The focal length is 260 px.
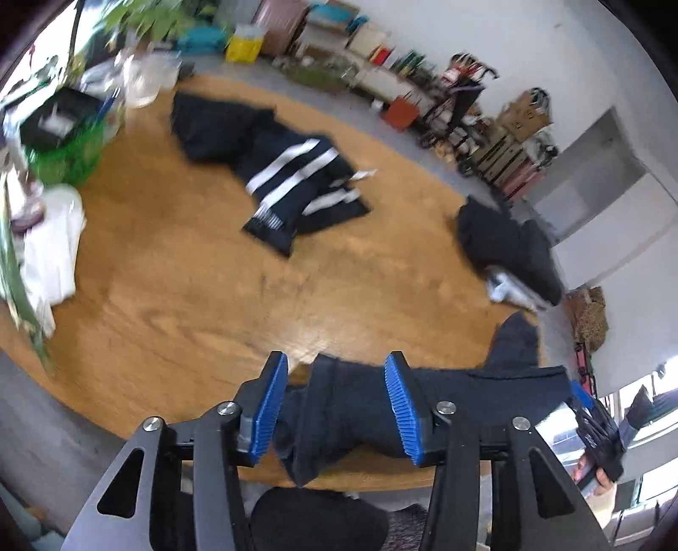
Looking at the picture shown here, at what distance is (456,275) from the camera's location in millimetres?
421

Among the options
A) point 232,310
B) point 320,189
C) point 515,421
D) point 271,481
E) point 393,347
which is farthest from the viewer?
point 320,189

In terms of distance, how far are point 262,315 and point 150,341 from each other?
4.20 inches

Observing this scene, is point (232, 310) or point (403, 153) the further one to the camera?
point (403, 153)

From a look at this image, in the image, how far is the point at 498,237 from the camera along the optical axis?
45.3 cm

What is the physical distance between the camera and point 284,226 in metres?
0.286

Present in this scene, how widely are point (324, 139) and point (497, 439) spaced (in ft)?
1.368

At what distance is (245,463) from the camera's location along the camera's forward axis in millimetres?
60

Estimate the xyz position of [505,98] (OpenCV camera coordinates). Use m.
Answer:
(1.807, -2.063, 1.760)

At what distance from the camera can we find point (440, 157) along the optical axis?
1.956 meters

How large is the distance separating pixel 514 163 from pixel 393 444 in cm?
307.6

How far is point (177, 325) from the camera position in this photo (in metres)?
0.192

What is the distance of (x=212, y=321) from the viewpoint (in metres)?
0.209

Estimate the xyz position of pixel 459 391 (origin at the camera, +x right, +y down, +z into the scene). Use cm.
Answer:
(13.0, 10.6, 23.9)

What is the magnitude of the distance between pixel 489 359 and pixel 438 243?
22.2 cm

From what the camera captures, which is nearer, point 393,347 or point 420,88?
point 393,347

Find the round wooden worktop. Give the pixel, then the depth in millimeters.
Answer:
(178, 293), 205 millimeters

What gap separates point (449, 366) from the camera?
0.316m
